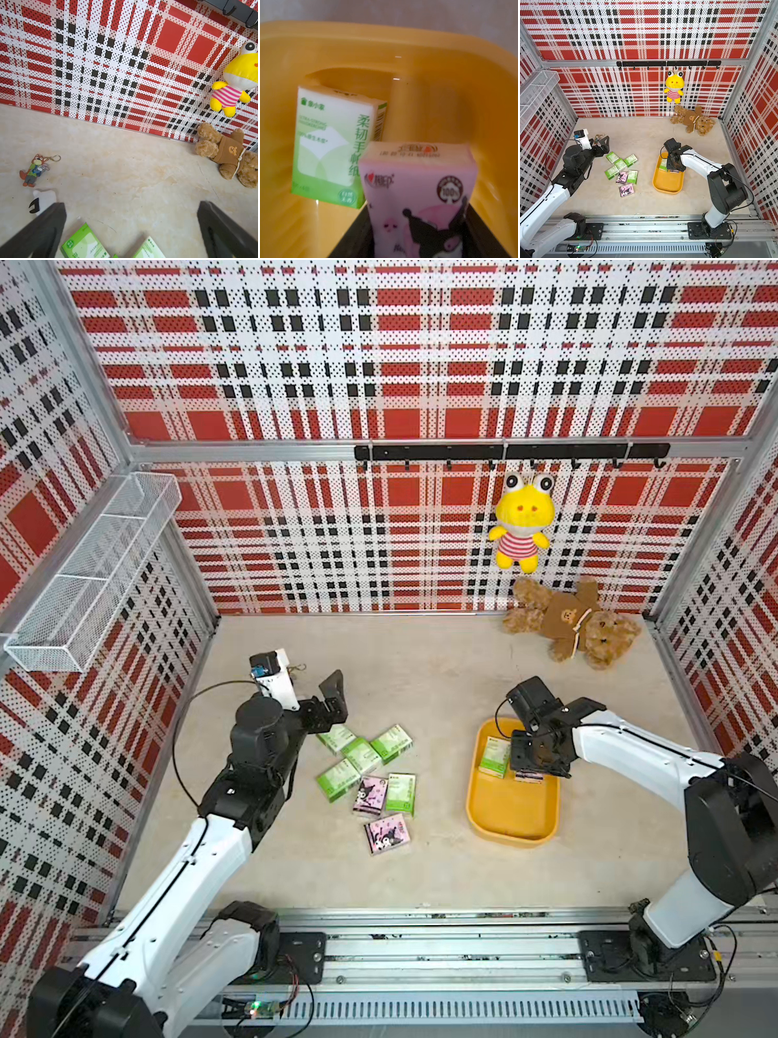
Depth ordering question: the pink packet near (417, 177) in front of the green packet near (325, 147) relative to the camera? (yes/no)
yes

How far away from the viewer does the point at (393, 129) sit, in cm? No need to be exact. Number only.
14

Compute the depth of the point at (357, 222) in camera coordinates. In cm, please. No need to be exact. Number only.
8

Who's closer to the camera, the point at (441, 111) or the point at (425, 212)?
point at (425, 212)

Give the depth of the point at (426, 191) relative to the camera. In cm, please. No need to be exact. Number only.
7

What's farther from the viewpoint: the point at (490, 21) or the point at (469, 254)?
point at (490, 21)

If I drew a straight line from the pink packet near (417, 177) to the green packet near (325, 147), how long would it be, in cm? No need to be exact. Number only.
8

